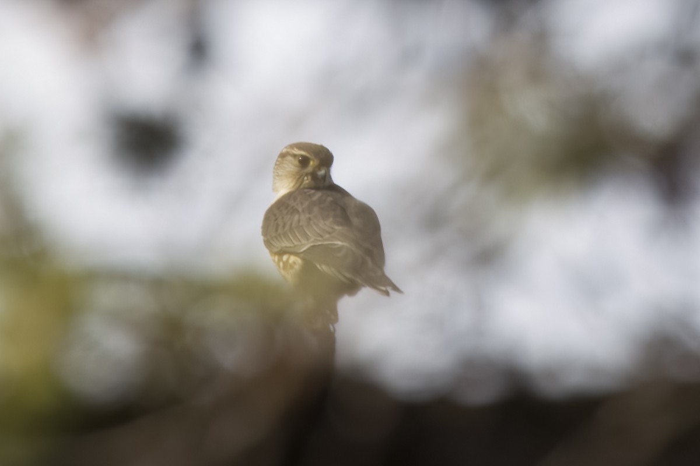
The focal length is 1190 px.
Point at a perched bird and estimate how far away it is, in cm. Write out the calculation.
Position in the image: (322, 232)
Endpoints: (286, 147), (347, 295)
Size in pixels = sqrt((347 - 286)^2 + (295 - 147)^2) = 160 px
True size: about 15.5 cm
Depth = focal length * true size / size in pixels = 1190 * 15.5 / 160 = 115.3 cm
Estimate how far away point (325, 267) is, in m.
1.101
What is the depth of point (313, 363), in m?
0.816
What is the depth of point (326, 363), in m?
0.813
